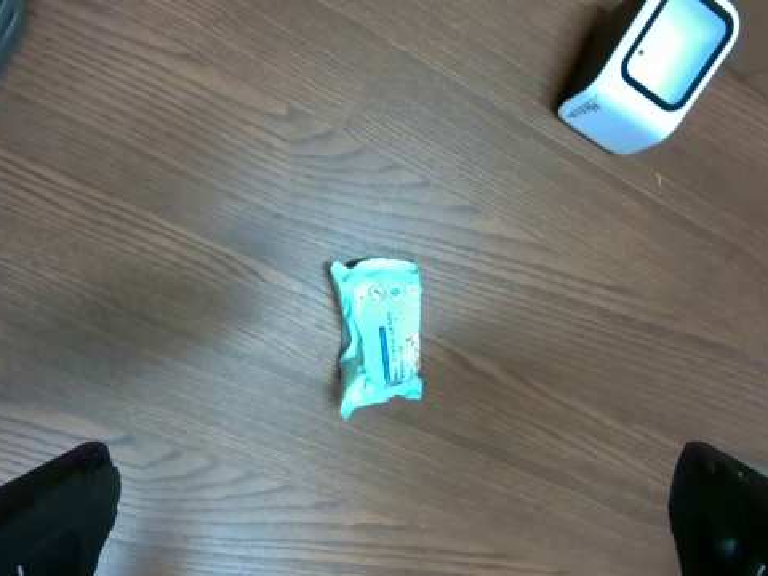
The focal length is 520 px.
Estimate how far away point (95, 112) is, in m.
0.38
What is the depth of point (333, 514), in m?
0.45
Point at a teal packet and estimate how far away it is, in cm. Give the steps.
Position in the image: (378, 287)
Endpoints: (374, 258), (385, 400)
Apparent size = sqrt((385 - 374)**2 + (400 - 258)**2) = 142 px
Physical size ~ 11.7 cm
Depth = focal length * physical size / apparent size = 520 * 11.7 / 142 = 42.8 cm
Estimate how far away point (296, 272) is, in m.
0.42
